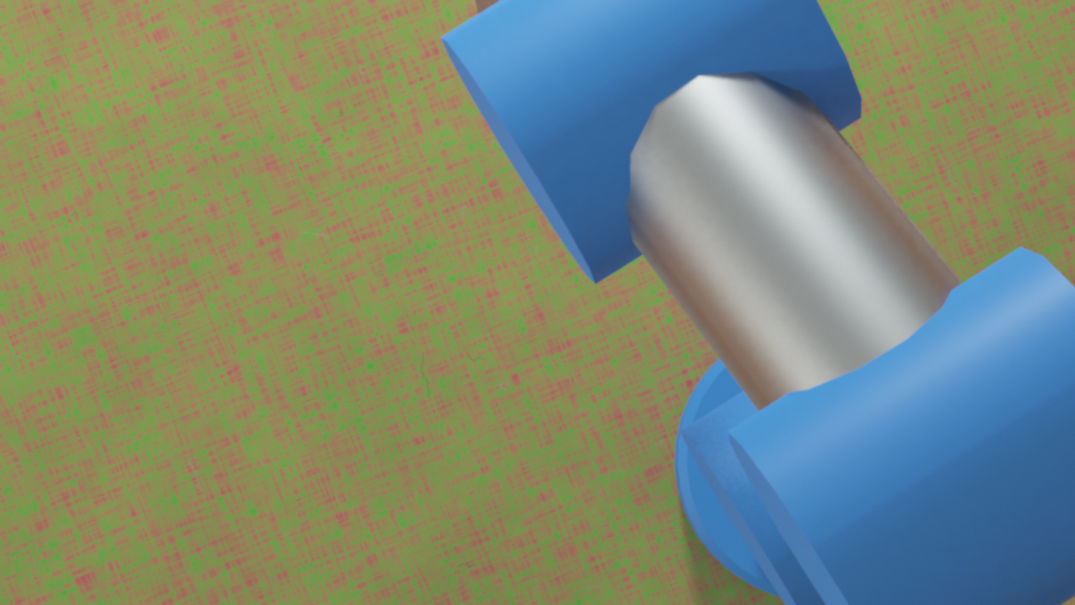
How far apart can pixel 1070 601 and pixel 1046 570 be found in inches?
18.93

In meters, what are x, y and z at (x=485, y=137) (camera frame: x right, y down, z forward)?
(-0.025, -0.079, 1.245)

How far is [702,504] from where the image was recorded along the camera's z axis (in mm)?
1202

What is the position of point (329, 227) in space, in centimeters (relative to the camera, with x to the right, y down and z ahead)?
(-9.9, -3.6, 124.3)

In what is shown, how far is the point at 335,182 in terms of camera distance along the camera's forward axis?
1.244 m

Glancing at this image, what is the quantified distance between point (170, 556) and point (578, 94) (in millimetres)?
471

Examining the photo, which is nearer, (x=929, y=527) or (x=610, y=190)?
(x=929, y=527)

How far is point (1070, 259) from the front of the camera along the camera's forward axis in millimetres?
1242

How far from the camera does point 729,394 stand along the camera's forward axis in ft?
3.950

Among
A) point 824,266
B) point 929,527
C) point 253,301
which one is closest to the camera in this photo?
point 929,527

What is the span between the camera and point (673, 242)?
0.841 m

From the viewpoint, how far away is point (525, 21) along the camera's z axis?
33.92 inches

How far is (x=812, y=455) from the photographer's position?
0.770 meters

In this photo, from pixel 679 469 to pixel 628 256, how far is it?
0.336m

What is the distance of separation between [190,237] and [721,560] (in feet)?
0.964

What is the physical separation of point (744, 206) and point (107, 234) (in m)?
0.499

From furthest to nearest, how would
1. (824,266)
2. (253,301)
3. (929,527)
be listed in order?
(253,301) > (824,266) > (929,527)

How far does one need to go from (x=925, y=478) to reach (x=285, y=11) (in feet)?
1.887

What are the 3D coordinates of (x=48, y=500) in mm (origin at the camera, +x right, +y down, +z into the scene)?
(-231, 94, 1236)

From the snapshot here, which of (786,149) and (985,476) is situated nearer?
(985,476)

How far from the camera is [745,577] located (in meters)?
1.203

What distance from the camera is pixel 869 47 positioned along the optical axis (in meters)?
1.247

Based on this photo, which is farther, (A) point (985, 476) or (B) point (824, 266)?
(B) point (824, 266)
